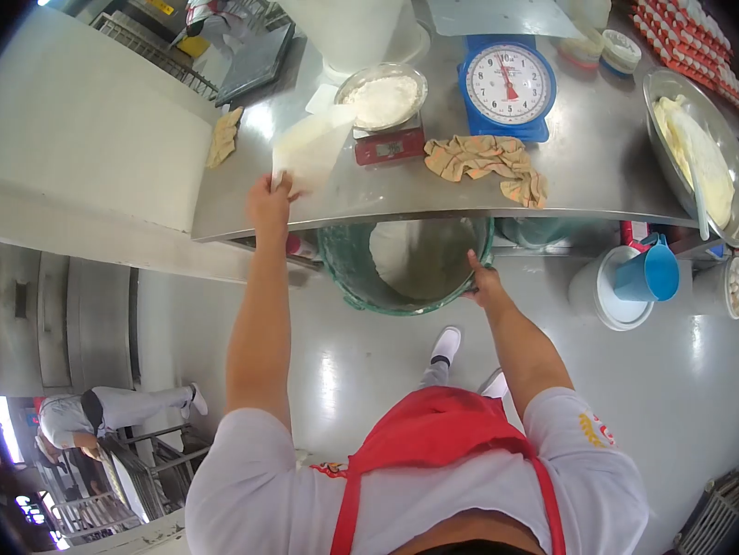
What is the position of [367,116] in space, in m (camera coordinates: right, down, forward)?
(-0.006, -0.320, 0.498)

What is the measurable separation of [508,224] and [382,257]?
53.1 cm

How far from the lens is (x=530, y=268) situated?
1.14 meters

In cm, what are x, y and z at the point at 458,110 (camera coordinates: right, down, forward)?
(20.1, -38.2, 54.4)

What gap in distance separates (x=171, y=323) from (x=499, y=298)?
7.824ft

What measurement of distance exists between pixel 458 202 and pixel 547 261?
2.848 feet

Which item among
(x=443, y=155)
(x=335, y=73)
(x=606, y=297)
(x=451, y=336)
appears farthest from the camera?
(x=451, y=336)

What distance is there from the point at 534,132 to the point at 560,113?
0.10 meters

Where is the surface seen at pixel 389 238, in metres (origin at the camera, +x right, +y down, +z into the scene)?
(0.076, -0.148, 1.055)

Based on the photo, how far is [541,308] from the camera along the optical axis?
47.69 inches

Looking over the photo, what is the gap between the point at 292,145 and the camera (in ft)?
1.33

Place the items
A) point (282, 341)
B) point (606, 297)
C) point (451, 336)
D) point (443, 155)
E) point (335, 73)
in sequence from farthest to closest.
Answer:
point (451, 336) → point (606, 297) → point (335, 73) → point (443, 155) → point (282, 341)

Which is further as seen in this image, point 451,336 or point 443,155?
point 451,336

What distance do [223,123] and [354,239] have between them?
615 mm

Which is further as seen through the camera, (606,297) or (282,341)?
(606,297)

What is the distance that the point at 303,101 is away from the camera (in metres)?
0.67

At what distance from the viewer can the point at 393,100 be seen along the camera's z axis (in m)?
0.48

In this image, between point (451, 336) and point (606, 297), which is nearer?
point (606, 297)

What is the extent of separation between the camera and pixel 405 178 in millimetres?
544

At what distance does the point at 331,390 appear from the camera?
1454 mm

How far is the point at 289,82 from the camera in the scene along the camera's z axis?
69.9cm

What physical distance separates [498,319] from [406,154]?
1.210ft

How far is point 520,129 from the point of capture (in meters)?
0.45
